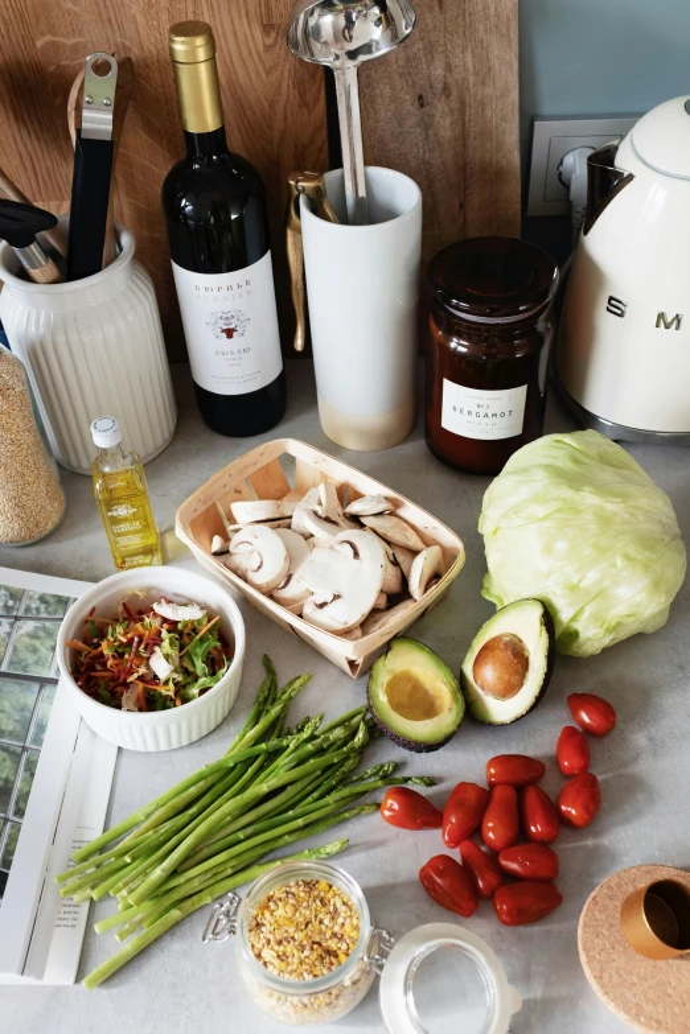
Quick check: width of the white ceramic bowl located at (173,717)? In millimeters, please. Just about 105 mm.
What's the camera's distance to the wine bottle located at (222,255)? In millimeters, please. About 927 mm.
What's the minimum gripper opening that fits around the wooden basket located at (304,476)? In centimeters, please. It measures about 10.5 cm.
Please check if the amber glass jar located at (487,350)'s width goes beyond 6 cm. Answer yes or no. yes
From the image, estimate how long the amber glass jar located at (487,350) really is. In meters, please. Around 0.145 m long.
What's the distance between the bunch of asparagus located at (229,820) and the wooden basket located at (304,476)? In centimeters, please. Approximately 24.7 cm.
